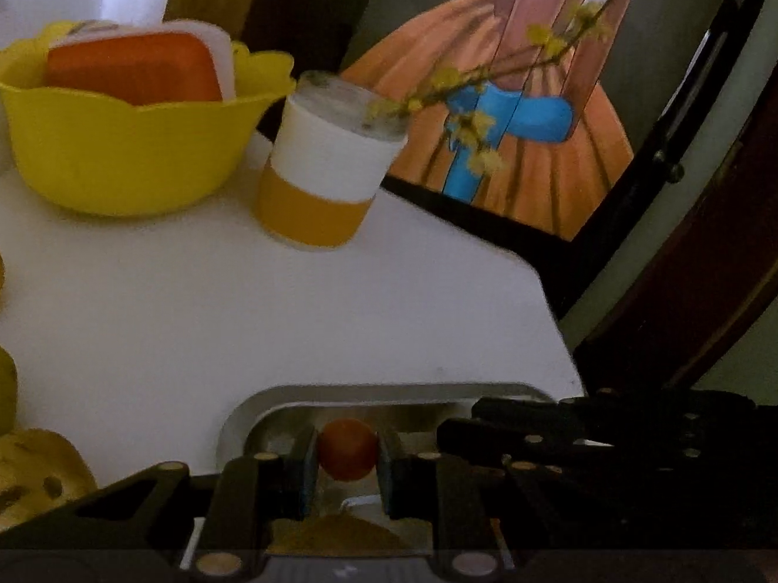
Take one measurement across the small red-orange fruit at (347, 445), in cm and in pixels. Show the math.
Actual size: about 2.0 cm
Opposite edges: (347, 418), (347, 481)
Size in pixels = 481 - 418 = 63 px
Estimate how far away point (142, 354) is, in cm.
19.4
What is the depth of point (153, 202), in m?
0.235
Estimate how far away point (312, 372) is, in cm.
22.8
